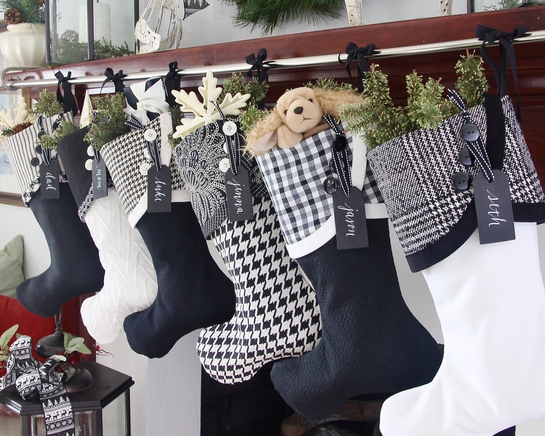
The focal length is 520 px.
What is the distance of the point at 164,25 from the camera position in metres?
1.36

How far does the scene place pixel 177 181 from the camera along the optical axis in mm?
1003

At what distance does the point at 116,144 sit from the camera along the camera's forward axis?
1.02 meters

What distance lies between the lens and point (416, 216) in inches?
27.0

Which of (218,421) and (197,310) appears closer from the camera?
(197,310)

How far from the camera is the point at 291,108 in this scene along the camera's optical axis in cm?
73

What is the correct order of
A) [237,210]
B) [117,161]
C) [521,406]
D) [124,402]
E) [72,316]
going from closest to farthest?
[521,406] → [237,210] → [117,161] → [124,402] → [72,316]

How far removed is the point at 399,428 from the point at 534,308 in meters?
0.24

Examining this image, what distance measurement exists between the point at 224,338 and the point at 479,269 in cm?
48

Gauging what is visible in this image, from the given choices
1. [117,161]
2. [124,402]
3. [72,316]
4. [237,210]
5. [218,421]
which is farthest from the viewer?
[72,316]

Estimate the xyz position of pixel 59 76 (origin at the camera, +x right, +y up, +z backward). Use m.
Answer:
(-0.50, 0.34, -1.23)

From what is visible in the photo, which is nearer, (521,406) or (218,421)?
(521,406)

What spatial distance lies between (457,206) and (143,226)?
2.01 feet

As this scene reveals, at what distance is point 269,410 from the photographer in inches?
54.4

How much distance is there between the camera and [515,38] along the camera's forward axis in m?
0.64

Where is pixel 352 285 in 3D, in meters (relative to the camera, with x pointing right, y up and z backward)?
(0.12, -0.10, -0.78)

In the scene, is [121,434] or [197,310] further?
[121,434]

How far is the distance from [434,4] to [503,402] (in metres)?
0.74

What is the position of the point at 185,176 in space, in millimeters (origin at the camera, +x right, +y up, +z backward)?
(-156, 75, -933)

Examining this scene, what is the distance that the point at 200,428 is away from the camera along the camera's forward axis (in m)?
1.36

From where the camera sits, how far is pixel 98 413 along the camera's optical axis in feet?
4.83

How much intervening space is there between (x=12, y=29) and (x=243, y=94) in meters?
1.19

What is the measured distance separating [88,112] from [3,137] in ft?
1.19
